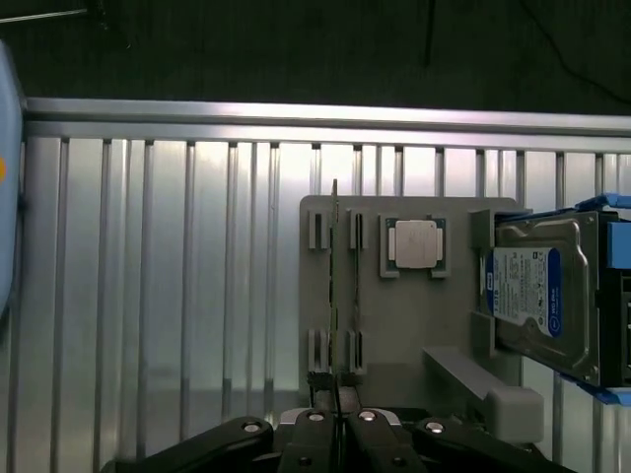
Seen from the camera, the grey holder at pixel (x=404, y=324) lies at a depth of 36.2 centimetres.
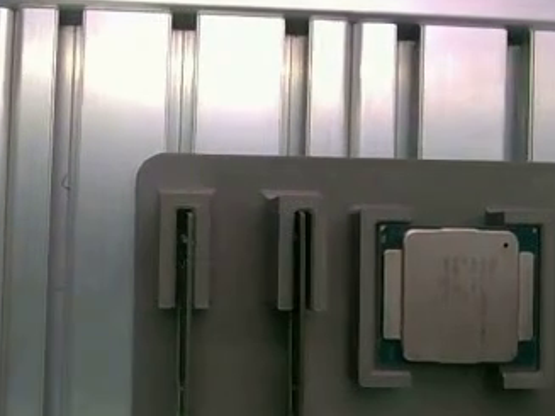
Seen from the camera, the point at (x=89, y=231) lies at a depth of 22.4 centimetres.
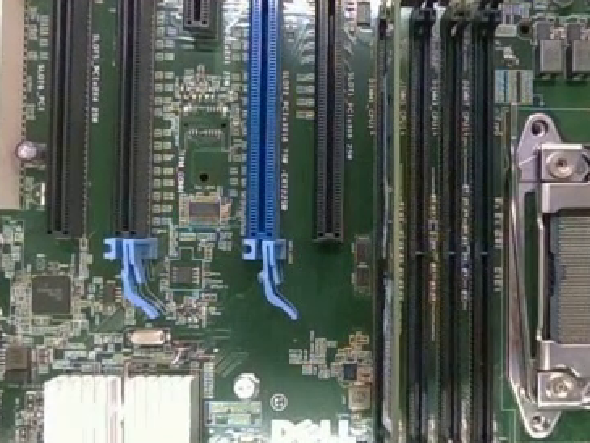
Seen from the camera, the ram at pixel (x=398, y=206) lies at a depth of 20.0 centimetres.
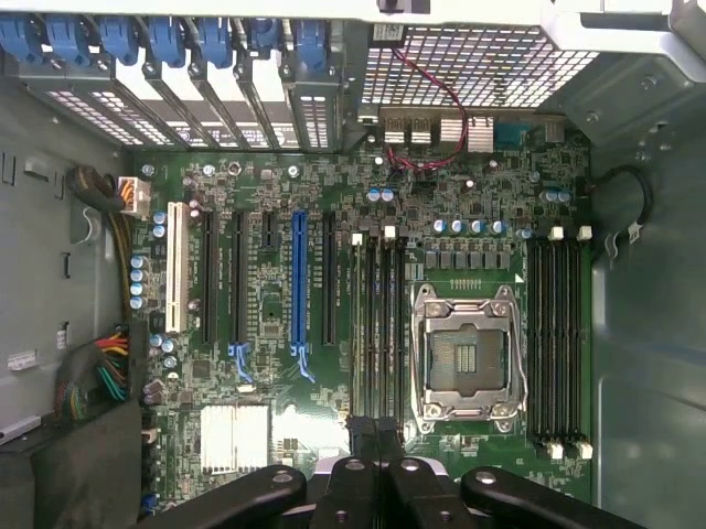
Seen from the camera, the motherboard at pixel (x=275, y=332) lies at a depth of 30.1 centimetres.
